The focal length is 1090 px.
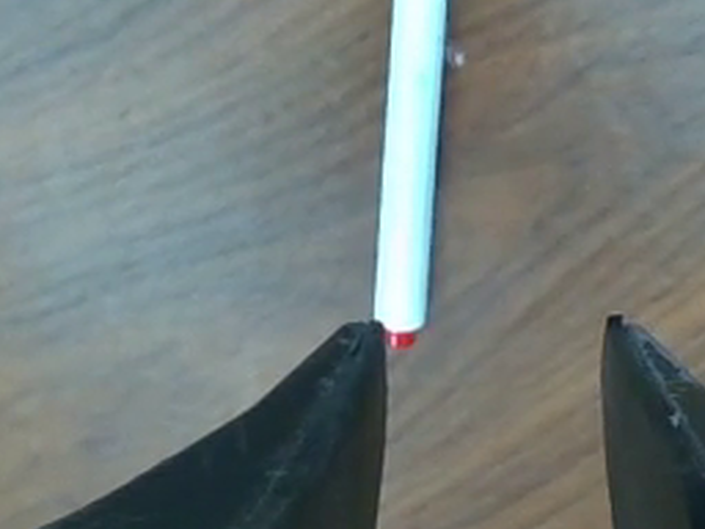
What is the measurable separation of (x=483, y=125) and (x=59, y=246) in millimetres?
86

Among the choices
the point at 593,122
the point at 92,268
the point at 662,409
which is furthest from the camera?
the point at 92,268

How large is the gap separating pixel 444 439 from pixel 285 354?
0.039 metres

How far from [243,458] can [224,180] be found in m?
0.118

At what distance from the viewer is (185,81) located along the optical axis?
8.01 inches

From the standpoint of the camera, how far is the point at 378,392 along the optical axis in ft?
0.442

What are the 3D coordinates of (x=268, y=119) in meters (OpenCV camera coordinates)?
(-0.015, -0.027, 0.206)

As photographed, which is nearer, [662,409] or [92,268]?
[662,409]

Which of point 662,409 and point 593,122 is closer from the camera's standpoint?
point 662,409

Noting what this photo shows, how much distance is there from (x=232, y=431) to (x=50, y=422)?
0.142m

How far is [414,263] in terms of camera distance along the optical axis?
0.210 m

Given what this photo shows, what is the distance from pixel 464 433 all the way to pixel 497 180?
0.058 metres

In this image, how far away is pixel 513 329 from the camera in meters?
0.221

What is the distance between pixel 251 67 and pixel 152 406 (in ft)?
0.253

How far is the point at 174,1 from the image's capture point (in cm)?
19.7

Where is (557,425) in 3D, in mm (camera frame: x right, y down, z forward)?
(44, 35, 230)

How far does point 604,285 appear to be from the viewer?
8.47 inches

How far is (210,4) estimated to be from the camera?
19.7cm

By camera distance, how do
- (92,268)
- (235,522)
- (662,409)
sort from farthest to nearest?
(92,268) > (662,409) > (235,522)

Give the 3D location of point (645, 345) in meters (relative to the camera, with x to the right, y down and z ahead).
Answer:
(0.036, 0.010, 0.130)

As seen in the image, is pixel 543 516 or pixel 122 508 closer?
pixel 122 508

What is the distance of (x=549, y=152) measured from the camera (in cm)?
20.4

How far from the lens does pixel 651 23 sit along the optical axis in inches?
7.55
